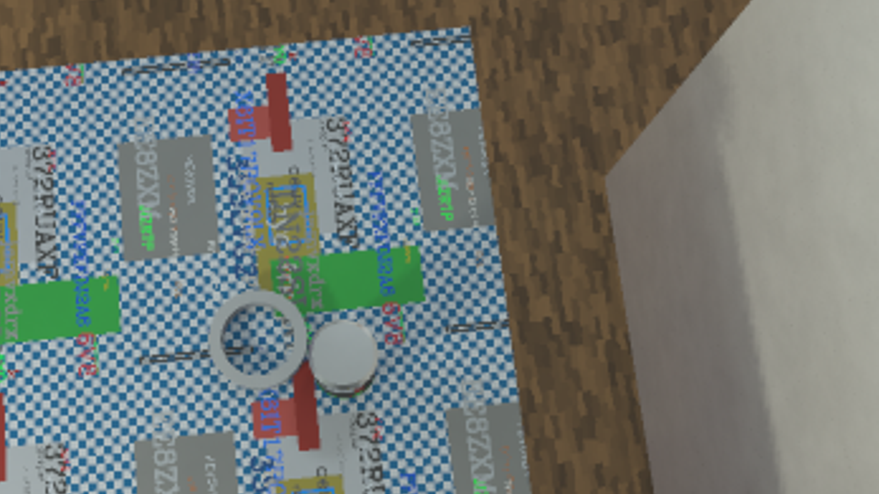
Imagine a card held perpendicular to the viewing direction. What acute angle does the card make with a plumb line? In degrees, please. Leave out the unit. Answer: 76
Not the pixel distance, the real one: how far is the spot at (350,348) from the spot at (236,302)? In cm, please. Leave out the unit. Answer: 17
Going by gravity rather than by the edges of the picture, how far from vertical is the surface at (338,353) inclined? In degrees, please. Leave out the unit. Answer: 90
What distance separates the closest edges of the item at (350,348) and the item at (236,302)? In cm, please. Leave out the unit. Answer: 1
